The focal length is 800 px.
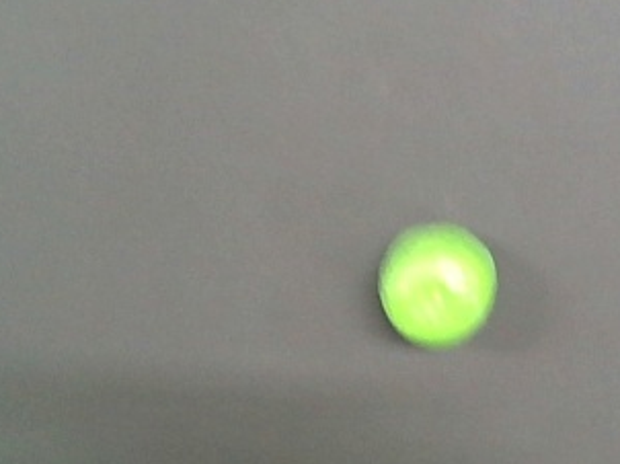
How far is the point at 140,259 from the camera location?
0.560 meters

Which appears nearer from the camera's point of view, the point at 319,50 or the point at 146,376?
the point at 319,50

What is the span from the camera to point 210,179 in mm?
544

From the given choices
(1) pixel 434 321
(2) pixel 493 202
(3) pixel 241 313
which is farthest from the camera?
(3) pixel 241 313

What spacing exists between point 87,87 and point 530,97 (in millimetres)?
291

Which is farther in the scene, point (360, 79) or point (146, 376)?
point (146, 376)

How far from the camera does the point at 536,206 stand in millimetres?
514

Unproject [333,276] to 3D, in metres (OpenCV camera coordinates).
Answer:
(0.017, 0.030, 0.542)

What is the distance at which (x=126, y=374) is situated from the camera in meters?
0.575

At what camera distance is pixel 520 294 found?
52.5cm

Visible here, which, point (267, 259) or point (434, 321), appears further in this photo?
point (267, 259)

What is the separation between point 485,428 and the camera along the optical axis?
0.544 metres

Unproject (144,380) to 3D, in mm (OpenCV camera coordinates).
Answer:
(-113, 104, 574)

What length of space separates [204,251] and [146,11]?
0.161 m

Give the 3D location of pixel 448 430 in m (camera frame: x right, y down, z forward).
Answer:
(0.097, 0.139, 0.548)

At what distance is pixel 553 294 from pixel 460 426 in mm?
113

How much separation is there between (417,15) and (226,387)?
0.284m

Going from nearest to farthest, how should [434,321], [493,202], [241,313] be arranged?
[434,321] → [493,202] → [241,313]

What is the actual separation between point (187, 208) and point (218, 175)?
0.102ft

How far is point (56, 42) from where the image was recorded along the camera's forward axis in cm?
54.5

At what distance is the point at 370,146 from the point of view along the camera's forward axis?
0.525m

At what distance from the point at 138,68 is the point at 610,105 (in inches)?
12.18

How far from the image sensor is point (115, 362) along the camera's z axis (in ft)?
1.887
